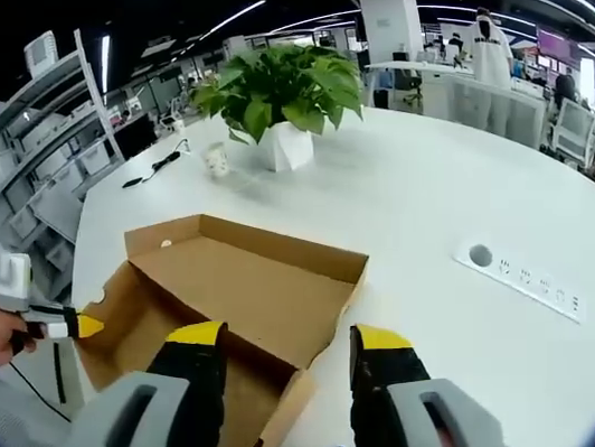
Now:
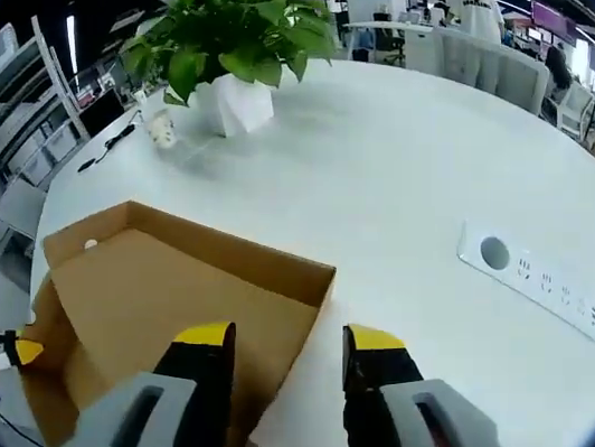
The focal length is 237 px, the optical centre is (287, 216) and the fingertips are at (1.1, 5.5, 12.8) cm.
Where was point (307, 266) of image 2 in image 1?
[345, 254]
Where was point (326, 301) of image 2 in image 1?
[363, 278]
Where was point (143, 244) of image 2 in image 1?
[213, 248]
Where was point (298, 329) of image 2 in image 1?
[336, 304]
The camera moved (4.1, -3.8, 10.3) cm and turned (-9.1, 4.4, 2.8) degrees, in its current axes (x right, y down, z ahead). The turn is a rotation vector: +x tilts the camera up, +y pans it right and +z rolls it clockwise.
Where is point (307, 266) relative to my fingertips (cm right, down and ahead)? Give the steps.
In image 1: (345, 254)
Lens distortion: small
Without the rotation = (345, 254) rotated by (9.1, -4.4, -2.8) degrees = (326, 213)
Parallax in y = 213 - 266 = -53 px
Pixels from centre = 213 - 216 = -3 px
Depth = (focal length * move down - pixels from centre * move ahead) / parallax = (237 * (-3.8) - (-3) * 10.3) / (-53) = (-900.6 - (-30.9)) / (-53) = -869.7 / (-53) = 16.4 cm
Right of the camera = (x - centre x) * depth / focal length = (307 - 287) * 16.4 / 237 = 1.4 cm
Down from the camera = (y - centre y) * depth / focal length = (266 - 216) * 16.4 / 237 = 3.5 cm
From the fingertips = (right, down, depth) - fingertips = (1.4, 3.5, 16.4) - (1.1, 5.5, 12.8) = (0.3, -2.0, 3.6) cm
Between the fingers? no
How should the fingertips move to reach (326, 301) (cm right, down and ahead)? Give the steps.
In image 1: (363, 278)
Lens distortion: small
Without the rotation = (363, 278) rotated by (9.1, -4.4, -2.8) degrees = (344, 235)
Parallax in y = 235 - 301 = -66 px
Pixels from centre = 235 - 216 = 19 px
Depth = (focal length * move down - pixels from centre * move ahead) / parallax = (237 * (-3.8) - 19 * 10.3) / (-66) = (-900.6 - 195.7) / (-66) = -1096.3 / (-66) = 16.6 cm
Right of the camera ~ 2.9 cm
Down from the camera ~ 6.4 cm
From the fingertips = (right, down, depth) - fingertips = (2.9, 6.4, 16.6) - (1.1, 5.5, 12.8) = (1.8, 0.9, 3.8) cm
Between the fingers? no
